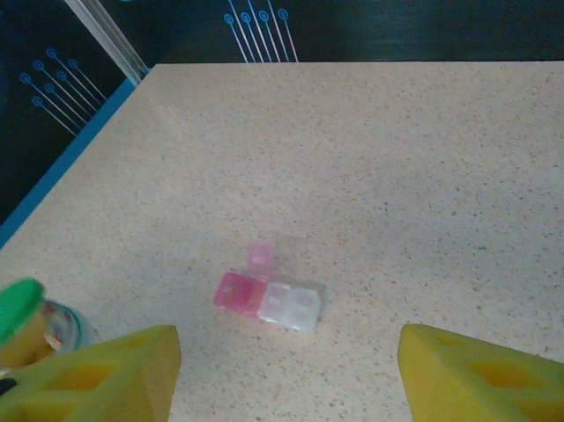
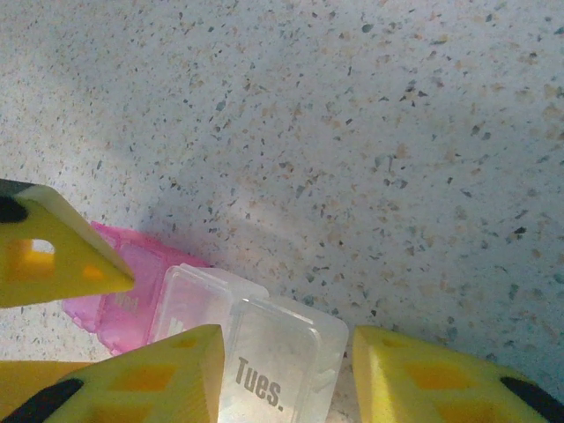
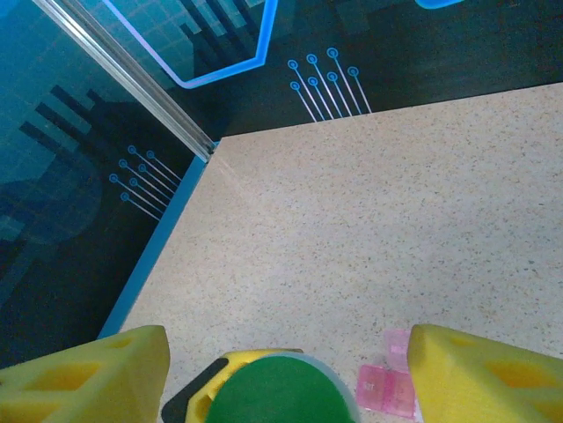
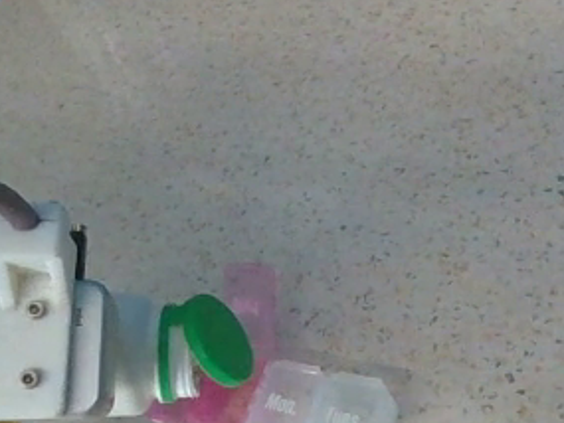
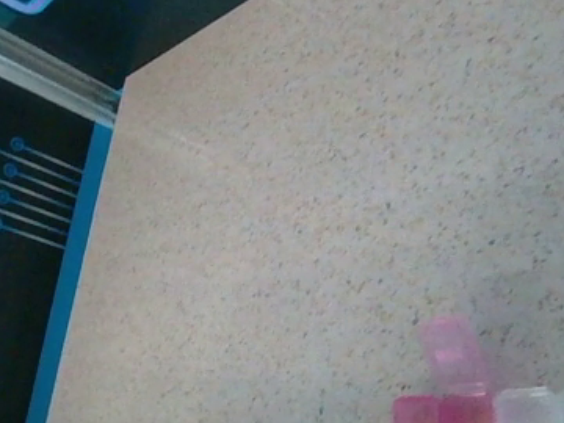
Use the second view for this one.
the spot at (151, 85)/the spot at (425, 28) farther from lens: spot at (151, 85)
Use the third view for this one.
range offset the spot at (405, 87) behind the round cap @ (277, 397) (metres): 0.434
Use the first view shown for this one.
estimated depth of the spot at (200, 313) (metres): 0.401
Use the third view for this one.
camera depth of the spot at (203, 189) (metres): 0.730
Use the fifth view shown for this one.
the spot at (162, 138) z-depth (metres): 0.677
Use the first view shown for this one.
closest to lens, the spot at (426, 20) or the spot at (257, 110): spot at (426, 20)
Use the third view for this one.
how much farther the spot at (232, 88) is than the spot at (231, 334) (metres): 0.170
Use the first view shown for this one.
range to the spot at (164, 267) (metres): 0.456
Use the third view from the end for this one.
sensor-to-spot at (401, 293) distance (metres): 0.395
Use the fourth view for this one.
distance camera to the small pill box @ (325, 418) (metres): 0.312
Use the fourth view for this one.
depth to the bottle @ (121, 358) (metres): 0.263
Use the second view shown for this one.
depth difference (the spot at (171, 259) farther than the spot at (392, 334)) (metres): 0.031
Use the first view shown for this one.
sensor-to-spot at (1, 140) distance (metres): 0.630
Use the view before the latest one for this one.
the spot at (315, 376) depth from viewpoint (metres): 0.326
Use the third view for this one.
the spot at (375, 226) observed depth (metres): 0.461
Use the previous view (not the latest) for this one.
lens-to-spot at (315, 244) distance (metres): 0.403
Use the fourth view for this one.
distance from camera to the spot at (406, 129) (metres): 0.428
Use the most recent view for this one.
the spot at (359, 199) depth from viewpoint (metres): 0.440
